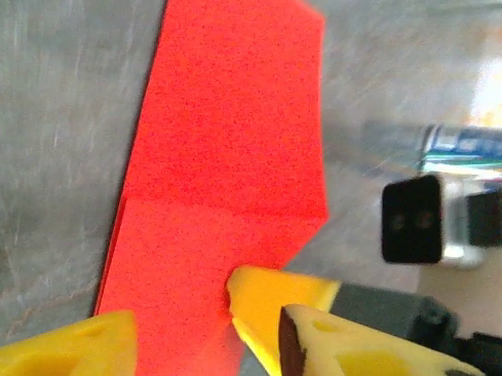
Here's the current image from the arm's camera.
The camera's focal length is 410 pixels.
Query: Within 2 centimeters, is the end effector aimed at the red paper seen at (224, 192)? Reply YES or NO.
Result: YES
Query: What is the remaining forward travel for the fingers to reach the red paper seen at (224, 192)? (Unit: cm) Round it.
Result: ~7 centimeters
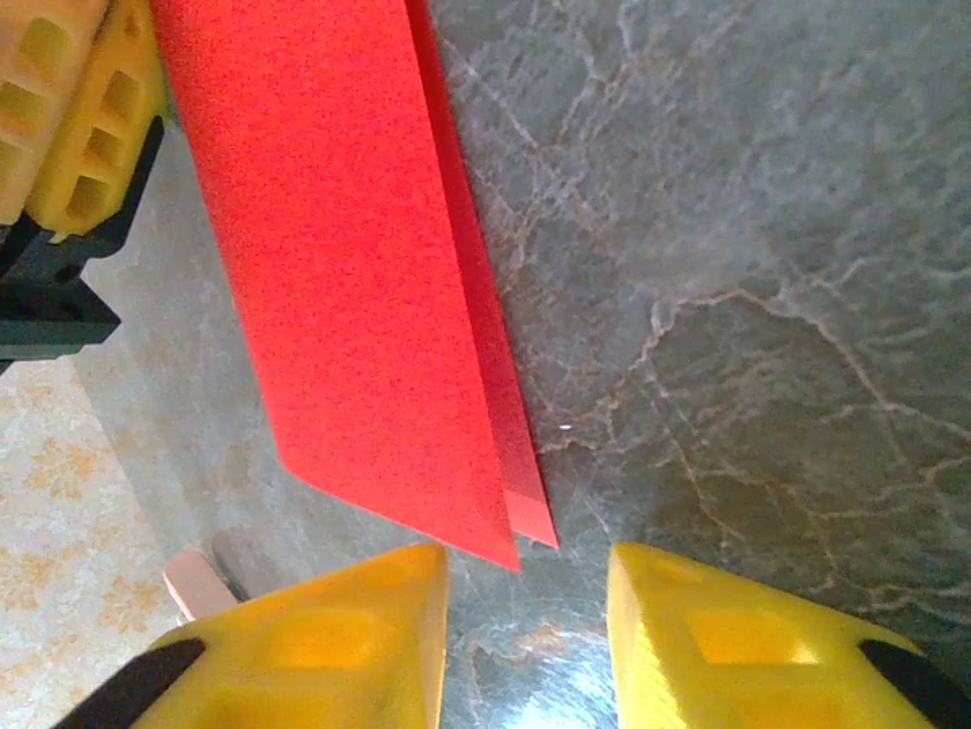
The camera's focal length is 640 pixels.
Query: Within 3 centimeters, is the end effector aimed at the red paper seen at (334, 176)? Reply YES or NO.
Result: NO
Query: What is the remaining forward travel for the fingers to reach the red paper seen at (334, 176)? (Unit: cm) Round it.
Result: ~4 centimeters
